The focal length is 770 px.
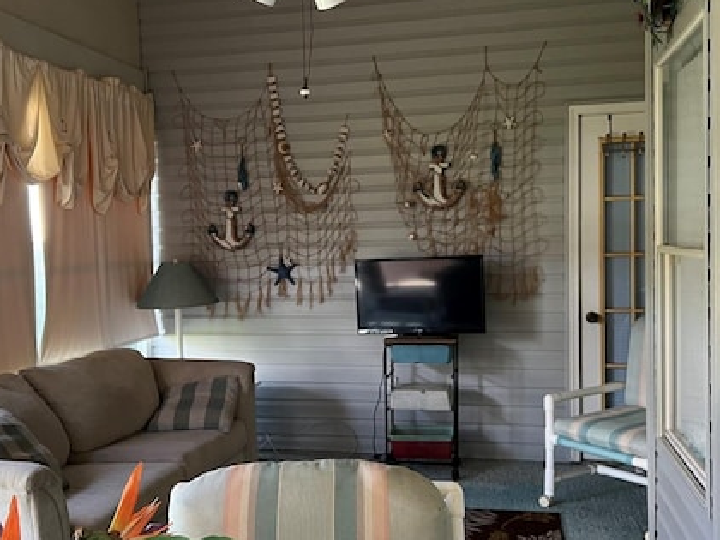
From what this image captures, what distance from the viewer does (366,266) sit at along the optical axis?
4.78 metres

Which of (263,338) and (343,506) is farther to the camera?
(263,338)

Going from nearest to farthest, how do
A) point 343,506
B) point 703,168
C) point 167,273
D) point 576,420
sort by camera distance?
point 343,506 → point 703,168 → point 576,420 → point 167,273

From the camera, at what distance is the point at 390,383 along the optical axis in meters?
4.97

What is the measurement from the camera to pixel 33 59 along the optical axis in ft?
12.8

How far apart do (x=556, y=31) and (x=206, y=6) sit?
2.26m

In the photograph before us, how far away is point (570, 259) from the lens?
481 cm

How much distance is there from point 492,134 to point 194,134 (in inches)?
77.6

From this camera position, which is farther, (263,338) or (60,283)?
(263,338)

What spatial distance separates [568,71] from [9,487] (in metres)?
3.87

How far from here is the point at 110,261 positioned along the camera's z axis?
4662 mm

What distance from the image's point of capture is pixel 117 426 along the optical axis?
3.81 meters

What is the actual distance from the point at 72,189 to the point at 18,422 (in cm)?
160

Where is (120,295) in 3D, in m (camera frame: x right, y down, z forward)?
(-1.50, 0.16, 4.76)

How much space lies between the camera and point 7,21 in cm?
377

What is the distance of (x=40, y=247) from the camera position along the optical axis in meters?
4.02

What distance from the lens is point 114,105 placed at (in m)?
4.63

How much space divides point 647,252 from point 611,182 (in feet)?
5.14

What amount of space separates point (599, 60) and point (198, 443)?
10.6 ft

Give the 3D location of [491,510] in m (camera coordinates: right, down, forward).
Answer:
(0.68, 1.25, 4.07)

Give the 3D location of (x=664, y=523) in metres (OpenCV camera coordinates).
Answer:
(1.22, 1.02, 3.17)

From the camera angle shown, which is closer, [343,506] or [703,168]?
[343,506]

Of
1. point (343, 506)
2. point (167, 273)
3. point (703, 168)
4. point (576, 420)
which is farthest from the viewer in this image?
point (167, 273)
